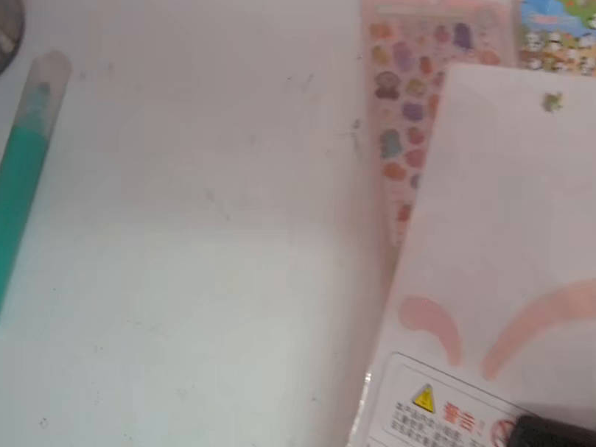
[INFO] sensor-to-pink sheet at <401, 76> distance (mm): 305
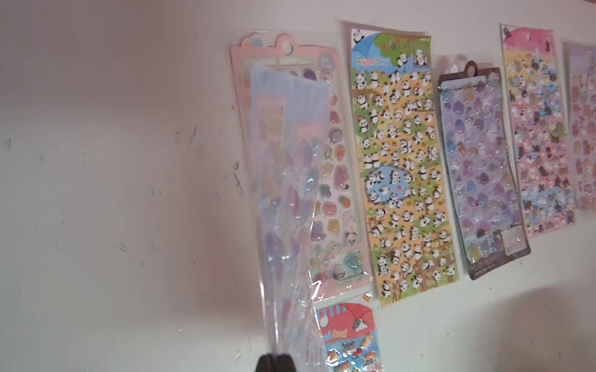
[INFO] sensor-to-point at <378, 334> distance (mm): 274
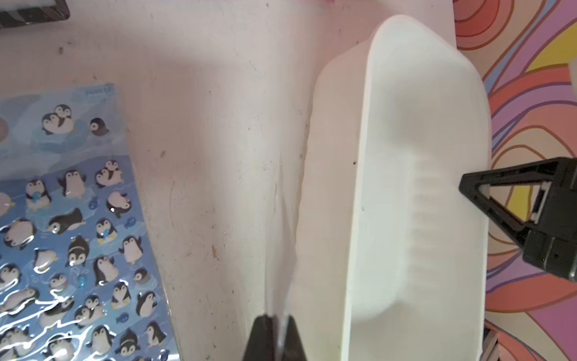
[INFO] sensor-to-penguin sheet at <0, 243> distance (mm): 124
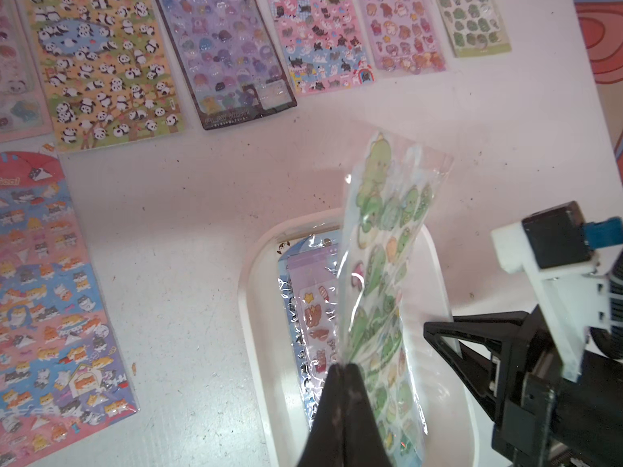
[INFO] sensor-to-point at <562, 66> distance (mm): 359
